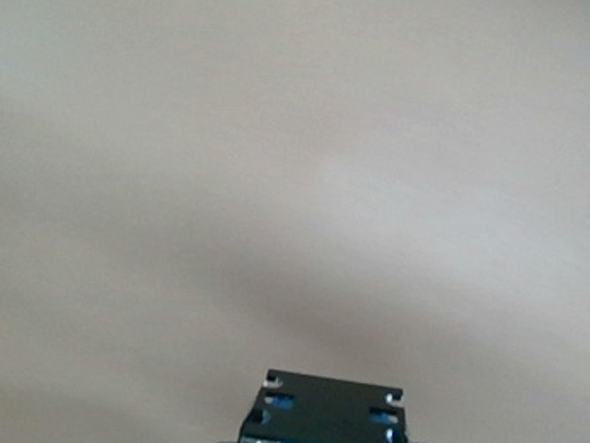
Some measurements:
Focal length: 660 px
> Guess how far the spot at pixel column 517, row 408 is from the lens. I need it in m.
approximately 0.374 metres
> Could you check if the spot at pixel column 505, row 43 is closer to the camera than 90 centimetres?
yes
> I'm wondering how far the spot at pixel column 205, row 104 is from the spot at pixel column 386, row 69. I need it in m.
approximately 0.111 metres
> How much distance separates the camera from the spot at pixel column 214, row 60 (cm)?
approximately 41.0 centimetres
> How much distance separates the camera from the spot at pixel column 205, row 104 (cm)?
approximately 41.0 centimetres
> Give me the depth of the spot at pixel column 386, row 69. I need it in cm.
approximately 39.3 centimetres
